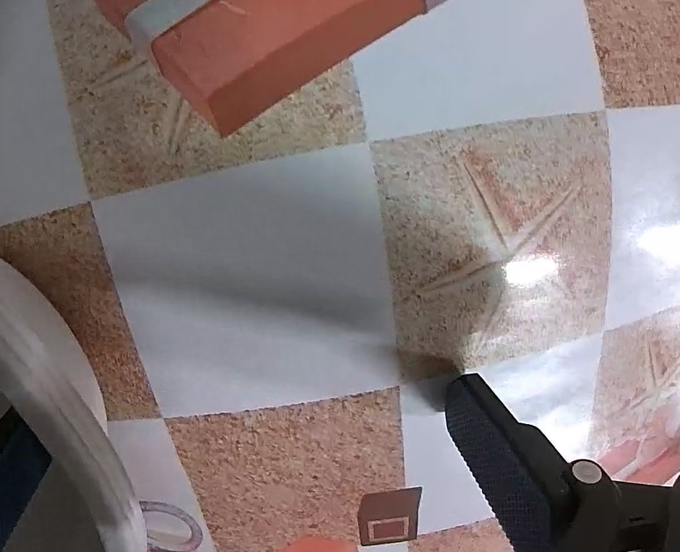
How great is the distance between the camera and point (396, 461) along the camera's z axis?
0.125 meters

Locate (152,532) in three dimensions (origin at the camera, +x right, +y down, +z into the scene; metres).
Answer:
(-0.062, 0.094, 0.131)

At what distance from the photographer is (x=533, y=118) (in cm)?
9.6

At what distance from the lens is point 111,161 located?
8.9 centimetres

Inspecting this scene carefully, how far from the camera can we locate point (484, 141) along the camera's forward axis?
3.80 inches

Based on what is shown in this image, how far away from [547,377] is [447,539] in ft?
0.236

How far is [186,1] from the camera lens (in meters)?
0.079

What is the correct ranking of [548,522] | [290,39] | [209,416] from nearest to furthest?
[548,522], [290,39], [209,416]

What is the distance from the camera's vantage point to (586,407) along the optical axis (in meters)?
0.127

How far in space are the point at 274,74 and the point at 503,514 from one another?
10.6cm

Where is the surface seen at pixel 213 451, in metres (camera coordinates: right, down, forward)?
(-0.035, 0.052, 0.119)

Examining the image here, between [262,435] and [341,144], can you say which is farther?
[262,435]

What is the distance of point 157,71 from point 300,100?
33 millimetres

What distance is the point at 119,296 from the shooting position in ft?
0.330

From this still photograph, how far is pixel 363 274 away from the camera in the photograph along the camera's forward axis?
0.343 feet

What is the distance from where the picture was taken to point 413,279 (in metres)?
0.106

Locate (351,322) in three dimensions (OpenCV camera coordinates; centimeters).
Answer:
(0.3, 1.1, 10.8)

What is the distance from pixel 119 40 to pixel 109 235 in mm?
47

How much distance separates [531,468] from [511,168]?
2.60 inches

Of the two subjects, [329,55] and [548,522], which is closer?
[548,522]

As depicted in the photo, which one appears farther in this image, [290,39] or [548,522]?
[290,39]

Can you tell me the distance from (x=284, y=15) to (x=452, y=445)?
0.123 m

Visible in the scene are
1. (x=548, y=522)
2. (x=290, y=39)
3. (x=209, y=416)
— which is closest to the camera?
(x=548, y=522)
